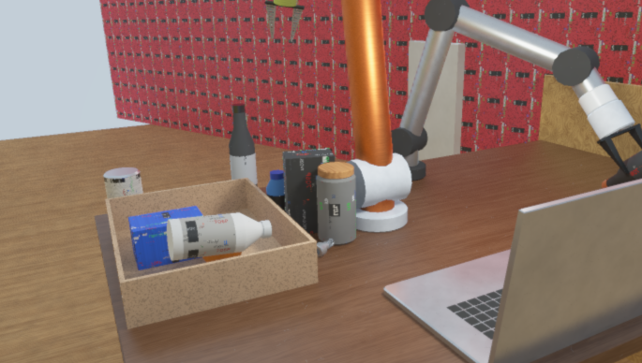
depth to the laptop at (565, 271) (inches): 25
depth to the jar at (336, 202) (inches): 39
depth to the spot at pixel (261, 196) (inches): 44
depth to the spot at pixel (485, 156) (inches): 63
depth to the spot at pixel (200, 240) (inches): 33
